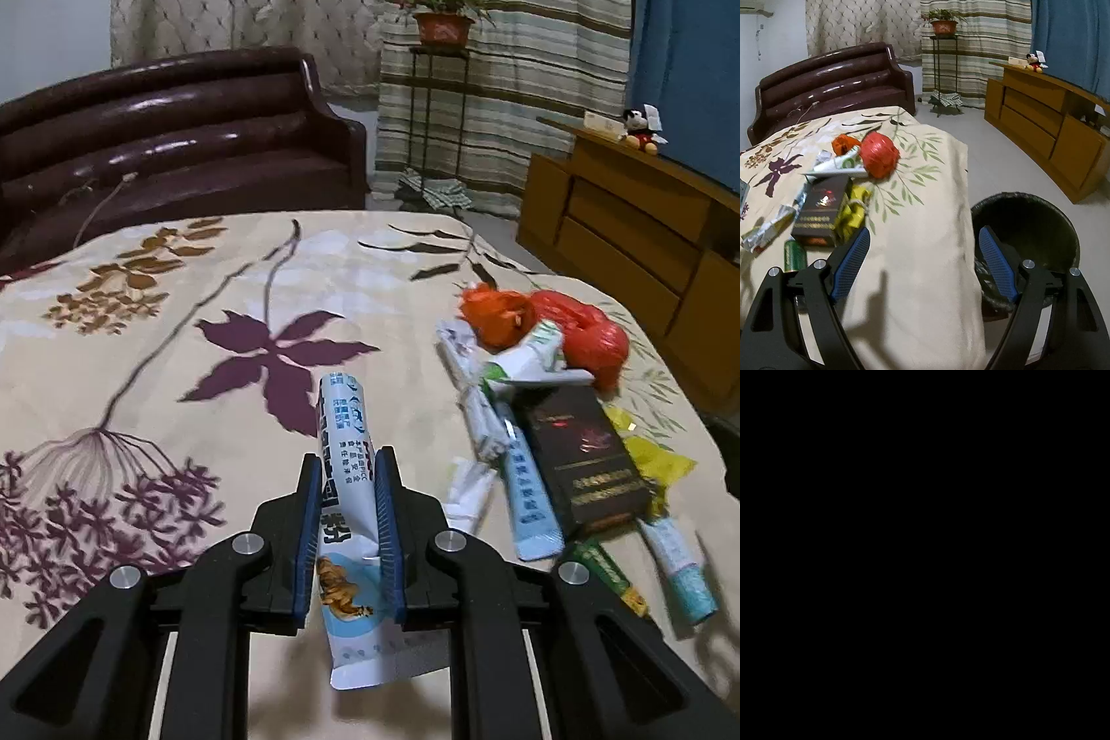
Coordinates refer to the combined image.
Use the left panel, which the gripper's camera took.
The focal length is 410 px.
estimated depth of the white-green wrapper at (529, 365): 23.6 centimeters
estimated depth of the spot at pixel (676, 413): 23.7 centimeters
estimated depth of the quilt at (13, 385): 22.0 centimeters
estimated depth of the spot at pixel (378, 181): 227.4 centimeters
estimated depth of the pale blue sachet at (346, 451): 11.7 centimeters
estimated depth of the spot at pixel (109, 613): 5.1 centimeters
